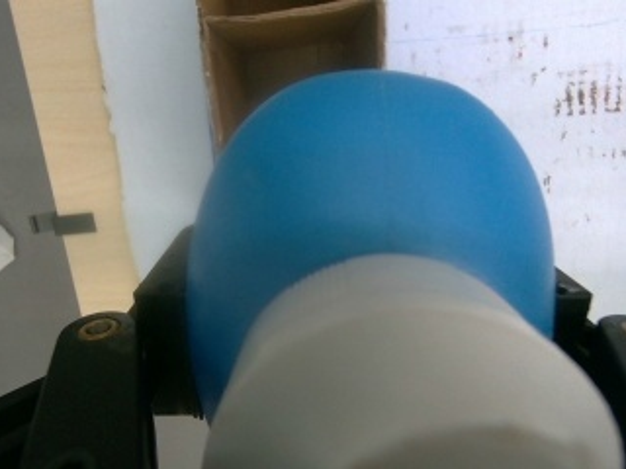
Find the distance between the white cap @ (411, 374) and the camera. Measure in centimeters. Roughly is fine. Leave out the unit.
5
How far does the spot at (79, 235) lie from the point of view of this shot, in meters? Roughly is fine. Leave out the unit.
0.44
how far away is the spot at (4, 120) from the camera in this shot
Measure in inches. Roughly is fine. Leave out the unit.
41
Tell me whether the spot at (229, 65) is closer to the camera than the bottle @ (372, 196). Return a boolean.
false
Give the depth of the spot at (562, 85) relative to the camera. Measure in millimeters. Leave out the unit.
394
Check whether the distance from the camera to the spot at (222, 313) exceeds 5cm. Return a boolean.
true
